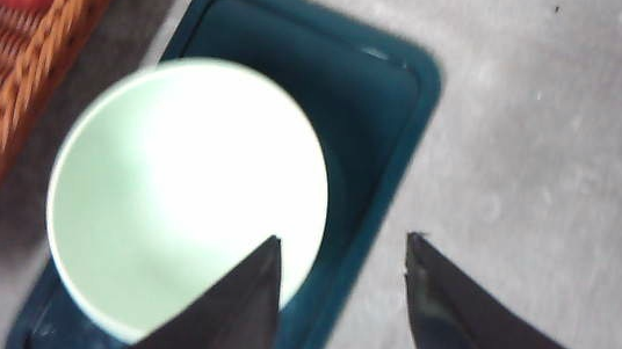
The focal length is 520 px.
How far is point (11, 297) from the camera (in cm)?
30.5
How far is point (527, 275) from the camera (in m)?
0.285
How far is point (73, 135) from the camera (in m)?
0.256
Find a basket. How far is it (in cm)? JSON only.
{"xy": [0, 107], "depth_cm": 25.9}
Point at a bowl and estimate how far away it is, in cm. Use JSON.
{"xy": [194, 161], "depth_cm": 29.5}
